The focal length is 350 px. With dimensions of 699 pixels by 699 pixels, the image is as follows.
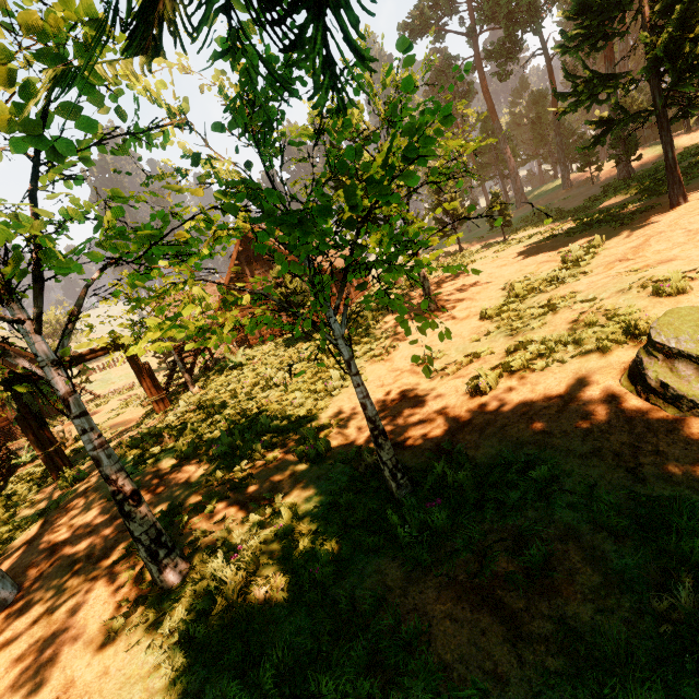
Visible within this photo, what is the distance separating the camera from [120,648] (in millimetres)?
3912

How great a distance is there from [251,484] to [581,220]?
638 inches

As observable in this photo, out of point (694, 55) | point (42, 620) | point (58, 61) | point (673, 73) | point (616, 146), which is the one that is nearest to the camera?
point (58, 61)

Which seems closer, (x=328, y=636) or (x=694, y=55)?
(x=328, y=636)

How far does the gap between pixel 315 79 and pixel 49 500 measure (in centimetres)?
1295

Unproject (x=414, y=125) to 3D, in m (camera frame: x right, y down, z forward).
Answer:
(0.47, -1.62, 2.52)

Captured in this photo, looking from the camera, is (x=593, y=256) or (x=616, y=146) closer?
(x=593, y=256)

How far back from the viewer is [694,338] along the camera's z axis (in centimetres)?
398

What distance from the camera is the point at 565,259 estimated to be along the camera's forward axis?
35.9 ft

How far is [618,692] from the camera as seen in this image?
86.9 inches

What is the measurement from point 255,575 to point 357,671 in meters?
1.92

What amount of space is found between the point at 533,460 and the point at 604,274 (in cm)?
657

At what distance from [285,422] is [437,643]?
640 cm

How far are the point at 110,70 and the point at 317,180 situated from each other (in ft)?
6.21

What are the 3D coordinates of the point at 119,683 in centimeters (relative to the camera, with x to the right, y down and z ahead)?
(-230, 333, 349)

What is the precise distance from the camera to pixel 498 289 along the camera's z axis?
11344mm

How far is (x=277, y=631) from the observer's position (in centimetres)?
338

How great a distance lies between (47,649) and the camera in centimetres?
430

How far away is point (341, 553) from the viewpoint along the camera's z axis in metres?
4.05

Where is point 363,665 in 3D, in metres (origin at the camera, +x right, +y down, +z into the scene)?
(0.11, 2.52, 2.79)

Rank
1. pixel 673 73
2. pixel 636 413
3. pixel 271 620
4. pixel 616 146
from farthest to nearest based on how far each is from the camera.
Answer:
pixel 616 146 → pixel 673 73 → pixel 636 413 → pixel 271 620

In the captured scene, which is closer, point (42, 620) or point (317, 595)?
point (317, 595)

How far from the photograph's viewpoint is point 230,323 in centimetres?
303
